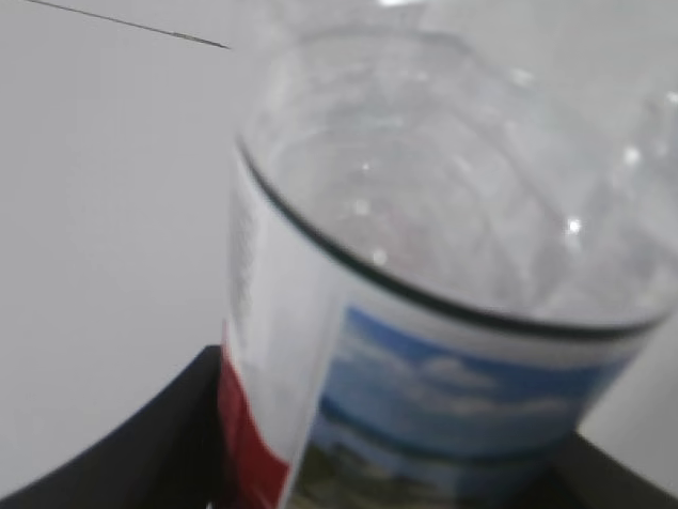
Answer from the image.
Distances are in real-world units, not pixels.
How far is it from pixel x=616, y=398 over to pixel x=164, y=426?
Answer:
About 22.6cm apart.
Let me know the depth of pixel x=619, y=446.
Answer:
Its depth is about 23.8cm.
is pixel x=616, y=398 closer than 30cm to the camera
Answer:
yes
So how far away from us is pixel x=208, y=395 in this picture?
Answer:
Around 9.4cm.
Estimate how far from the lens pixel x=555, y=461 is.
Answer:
7.6cm from the camera.
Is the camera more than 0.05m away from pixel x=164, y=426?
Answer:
yes
